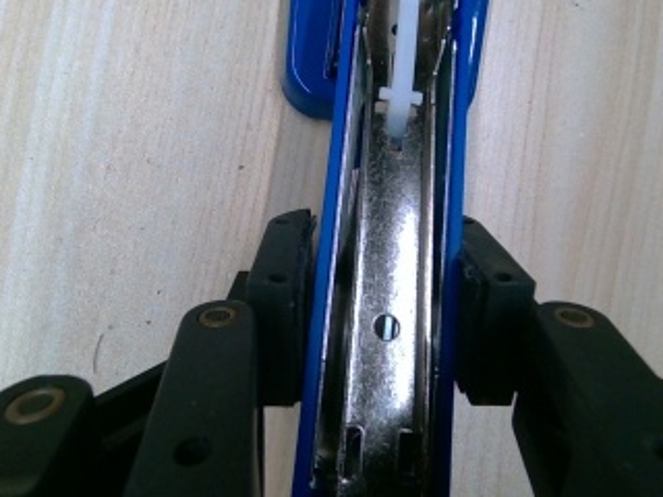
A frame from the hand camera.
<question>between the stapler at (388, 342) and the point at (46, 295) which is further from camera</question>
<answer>The point at (46, 295)</answer>
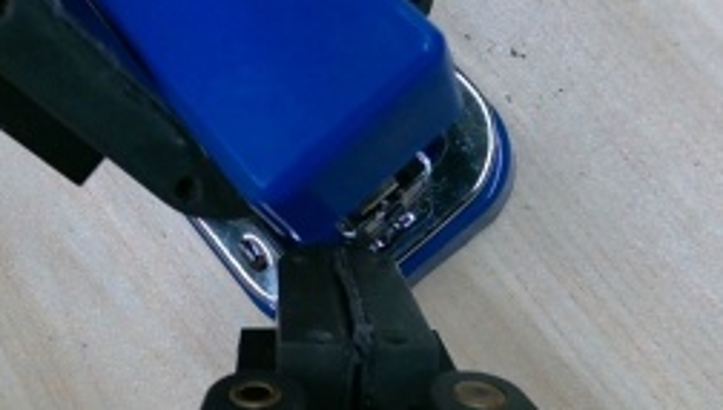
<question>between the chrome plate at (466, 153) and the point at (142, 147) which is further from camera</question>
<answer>The chrome plate at (466, 153)</answer>
